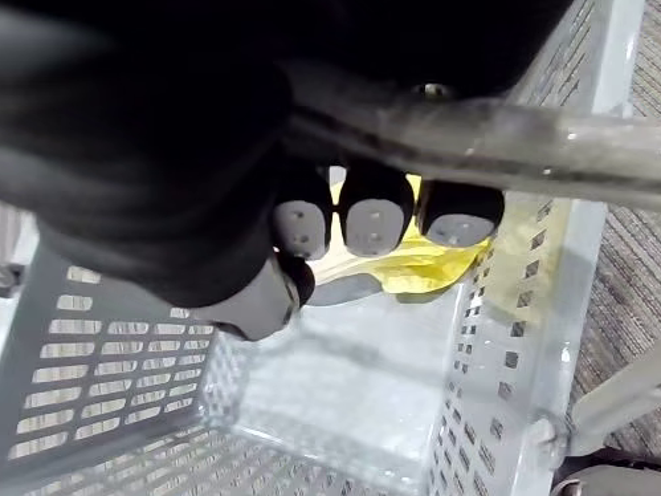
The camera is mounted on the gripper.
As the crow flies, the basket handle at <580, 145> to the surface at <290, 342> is 339 millimeters.
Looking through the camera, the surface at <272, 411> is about 366 millimeters away.
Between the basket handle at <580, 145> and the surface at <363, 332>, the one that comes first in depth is the basket handle at <580, 145>.
